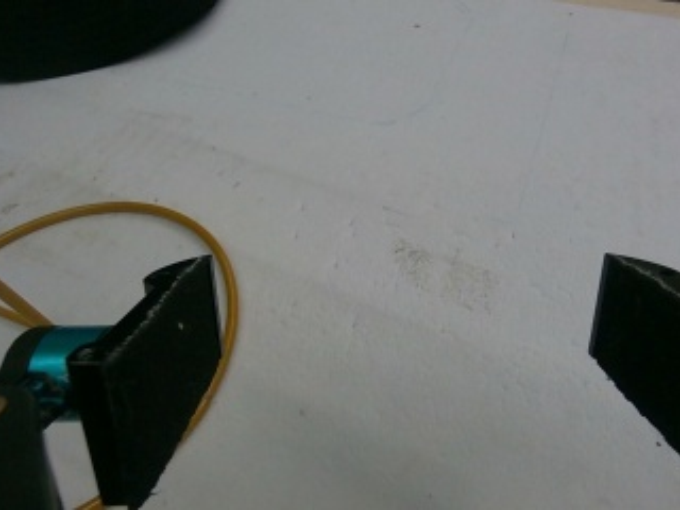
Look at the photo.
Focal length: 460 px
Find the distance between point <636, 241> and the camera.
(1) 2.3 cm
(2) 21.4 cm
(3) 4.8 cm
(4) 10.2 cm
2
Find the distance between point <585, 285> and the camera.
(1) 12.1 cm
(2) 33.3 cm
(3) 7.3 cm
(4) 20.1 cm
4
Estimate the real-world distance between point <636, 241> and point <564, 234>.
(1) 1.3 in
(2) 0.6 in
1
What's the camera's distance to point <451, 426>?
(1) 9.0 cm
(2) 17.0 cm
2
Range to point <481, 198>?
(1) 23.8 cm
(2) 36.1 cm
1
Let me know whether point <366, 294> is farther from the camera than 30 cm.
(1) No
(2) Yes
1
